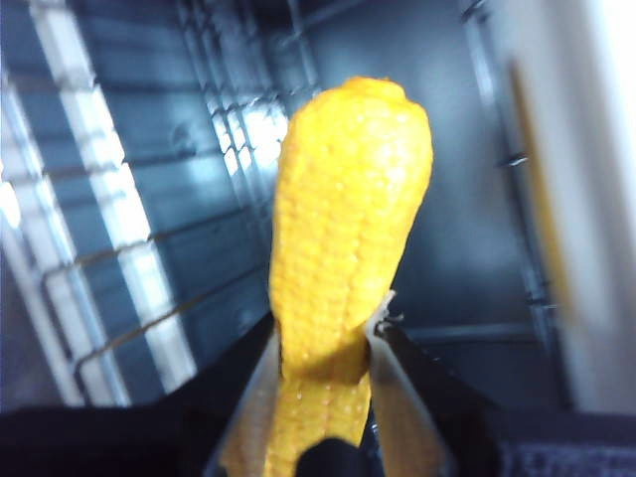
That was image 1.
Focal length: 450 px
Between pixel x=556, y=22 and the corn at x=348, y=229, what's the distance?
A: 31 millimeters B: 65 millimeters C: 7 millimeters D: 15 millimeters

B: 65 millimeters

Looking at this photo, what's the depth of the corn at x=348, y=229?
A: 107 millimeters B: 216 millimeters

A: 107 millimeters

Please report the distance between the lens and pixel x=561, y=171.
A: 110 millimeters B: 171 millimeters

A: 110 millimeters

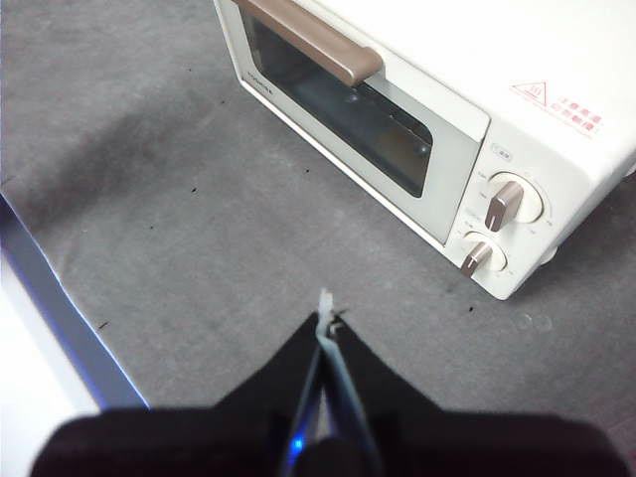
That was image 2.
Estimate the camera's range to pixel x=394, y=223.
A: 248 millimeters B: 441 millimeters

B: 441 millimeters

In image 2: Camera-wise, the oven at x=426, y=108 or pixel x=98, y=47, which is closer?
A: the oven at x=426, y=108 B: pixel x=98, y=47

A: the oven at x=426, y=108

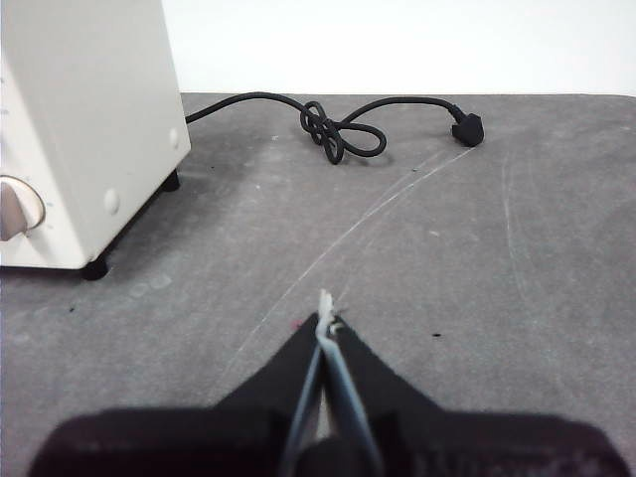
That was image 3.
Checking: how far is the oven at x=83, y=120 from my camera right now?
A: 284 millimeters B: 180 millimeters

A: 284 millimeters

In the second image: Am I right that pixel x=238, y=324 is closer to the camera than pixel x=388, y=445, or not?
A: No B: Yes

A: No

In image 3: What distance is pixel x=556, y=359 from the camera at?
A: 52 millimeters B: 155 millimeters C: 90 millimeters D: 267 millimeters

D: 267 millimeters

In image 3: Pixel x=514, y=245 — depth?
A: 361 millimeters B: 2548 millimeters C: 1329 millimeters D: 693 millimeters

A: 361 millimeters

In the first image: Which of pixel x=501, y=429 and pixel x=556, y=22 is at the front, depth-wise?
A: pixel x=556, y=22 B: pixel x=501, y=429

B: pixel x=501, y=429

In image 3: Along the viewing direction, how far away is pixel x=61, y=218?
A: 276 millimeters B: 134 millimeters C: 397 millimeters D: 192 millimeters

A: 276 millimeters

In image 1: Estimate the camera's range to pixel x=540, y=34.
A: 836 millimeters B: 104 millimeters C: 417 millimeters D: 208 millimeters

B: 104 millimeters

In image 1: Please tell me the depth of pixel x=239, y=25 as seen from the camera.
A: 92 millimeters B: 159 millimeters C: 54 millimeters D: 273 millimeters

D: 273 millimeters

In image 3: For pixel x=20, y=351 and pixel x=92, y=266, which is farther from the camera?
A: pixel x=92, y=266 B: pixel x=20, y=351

A: pixel x=92, y=266

